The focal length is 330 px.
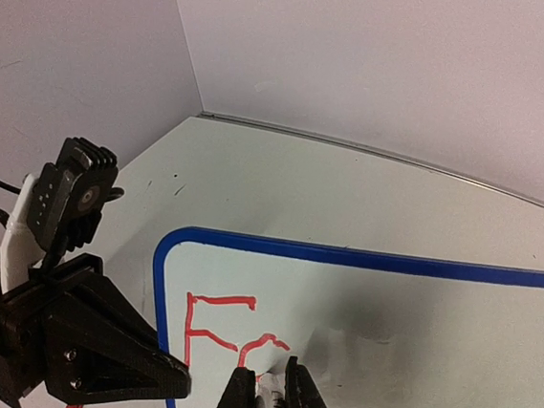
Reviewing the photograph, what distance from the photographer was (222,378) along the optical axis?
0.141m

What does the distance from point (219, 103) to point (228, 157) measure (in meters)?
0.195

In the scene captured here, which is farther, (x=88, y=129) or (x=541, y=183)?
(x=88, y=129)

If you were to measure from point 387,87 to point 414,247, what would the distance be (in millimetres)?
242

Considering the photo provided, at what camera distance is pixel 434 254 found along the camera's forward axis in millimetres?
341

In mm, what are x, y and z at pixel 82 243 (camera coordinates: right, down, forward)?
(-101, 20, 156)

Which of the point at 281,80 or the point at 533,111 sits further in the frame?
the point at 281,80

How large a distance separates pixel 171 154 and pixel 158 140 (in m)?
0.069

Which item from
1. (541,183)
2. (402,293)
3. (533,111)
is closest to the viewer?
(402,293)

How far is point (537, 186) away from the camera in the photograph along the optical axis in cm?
38.5

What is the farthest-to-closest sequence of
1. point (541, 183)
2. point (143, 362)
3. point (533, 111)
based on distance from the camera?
point (541, 183) > point (533, 111) > point (143, 362)

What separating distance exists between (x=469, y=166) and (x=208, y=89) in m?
0.516

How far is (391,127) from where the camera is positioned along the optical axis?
48.6 cm

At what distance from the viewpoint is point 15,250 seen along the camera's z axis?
0.135m

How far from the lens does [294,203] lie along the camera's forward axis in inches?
16.92

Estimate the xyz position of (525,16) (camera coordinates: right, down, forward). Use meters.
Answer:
(0.301, -0.226, 0.268)

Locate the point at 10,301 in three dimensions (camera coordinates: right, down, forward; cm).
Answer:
(-13.2, 4.8, 12.5)

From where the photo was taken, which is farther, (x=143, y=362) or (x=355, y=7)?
(x=355, y=7)

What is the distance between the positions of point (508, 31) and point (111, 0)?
57.9cm

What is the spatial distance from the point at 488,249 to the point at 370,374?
11.87 inches

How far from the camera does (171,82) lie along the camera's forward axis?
604 millimetres

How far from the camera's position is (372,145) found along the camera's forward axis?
20.75 inches

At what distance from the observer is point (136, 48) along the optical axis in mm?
508
